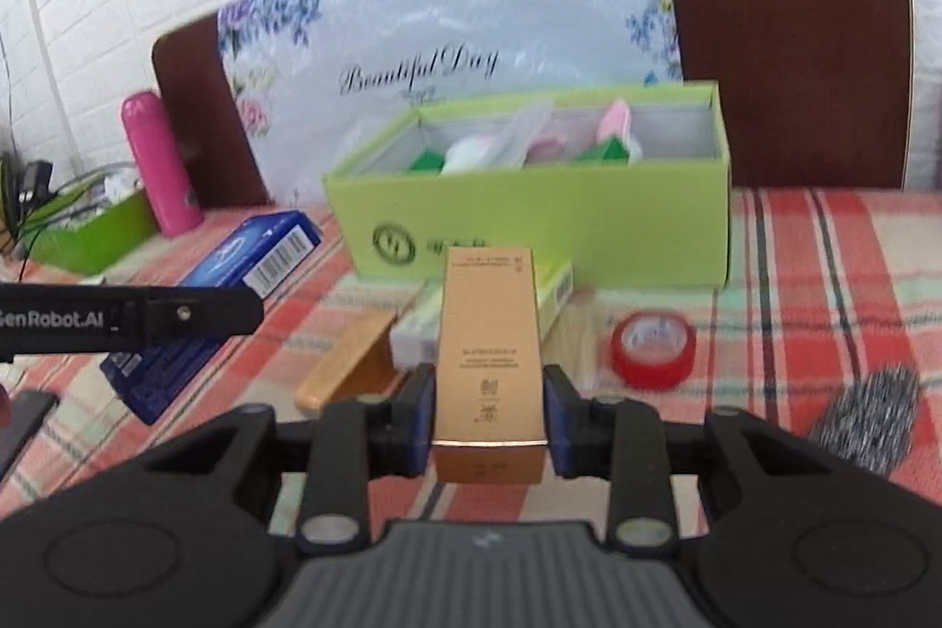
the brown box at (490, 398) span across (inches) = 1.0
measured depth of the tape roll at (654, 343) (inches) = 10.7
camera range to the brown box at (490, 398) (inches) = 5.0
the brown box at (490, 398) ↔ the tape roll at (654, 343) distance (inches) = 6.7
